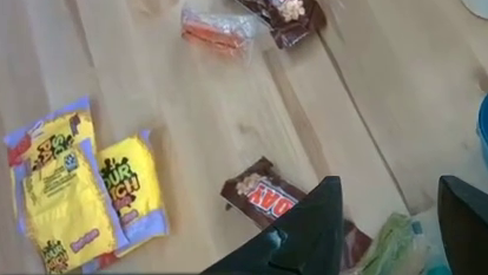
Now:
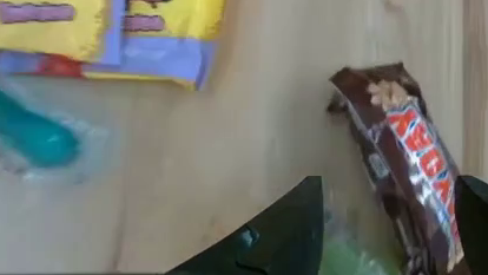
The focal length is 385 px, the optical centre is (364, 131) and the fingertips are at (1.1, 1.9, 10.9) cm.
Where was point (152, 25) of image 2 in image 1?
[133, 215]
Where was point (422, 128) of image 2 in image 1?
[270, 191]
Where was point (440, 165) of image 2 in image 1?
[288, 205]
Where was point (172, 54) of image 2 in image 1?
[148, 224]
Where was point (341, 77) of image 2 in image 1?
[224, 188]
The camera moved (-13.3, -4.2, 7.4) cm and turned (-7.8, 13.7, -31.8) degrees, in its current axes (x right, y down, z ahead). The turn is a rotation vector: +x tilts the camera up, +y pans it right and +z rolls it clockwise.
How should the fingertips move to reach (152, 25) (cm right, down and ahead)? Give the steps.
In image 1: (133, 215)
Lens distortion: small
Without the rotation = (133, 215) rotated by (7.8, -13.7, 31.8) degrees = (-10, -15)
Parallax in x = -10 - 152 = -162 px
Pixels from centre = -10 - 364 = -374 px
Depth = (focal length * move right - pixels from centre * move ahead) / parallax = (385 * (-13.3) - (-374) * 7.4) / (-162) = (-5120.5 - (-2767.6)) / (-162) = -2352.9 / (-162) = 14.5 cm
Right of the camera = (x - centre x) * depth / focal length = (152 - 364) * 14.5 / 385 = -8.0 cm
Down from the camera = (y - centre y) * depth / focal length = (25 - 131) * 14.5 / 385 = -4.0 cm
Offset = (right, down, depth) - fingertips = (-8.0, -4.0, 14.5) - (1.1, 1.9, 10.9) = (-9.1, -5.9, 3.6) cm
Between the fingers? no
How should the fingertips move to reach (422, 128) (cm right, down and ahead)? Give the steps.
In image 1: (270, 191)
Lens distortion: small
Without the rotation = (270, 191) rotated by (7.8, -13.7, 31.8) degrees = (164, 53)
Parallax in x = 164 - 422 = -258 px
Pixels from centre = 164 - 364 = -200 px
Depth = (focal length * move right - pixels from centre * move ahead) / parallax = (385 * (-13.3) - (-200) * 7.4) / (-258) = (-5120.5 - (-1480)) / (-258) = -3640.5 / (-258) = 14.1 cm
Right of the camera = (x - centre x) * depth / focal length = (422 - 364) * 14.1 / 385 = 2.1 cm
Down from the camera = (y - centre y) * depth / focal length = (128 - 131) * 14.1 / 385 = -0.1 cm
Offset = (right, down, depth) - fingertips = (2.1, -0.1, 14.1) - (1.1, 1.9, 10.9) = (1.0, -2.0, 3.2) cm
Between the fingers? no
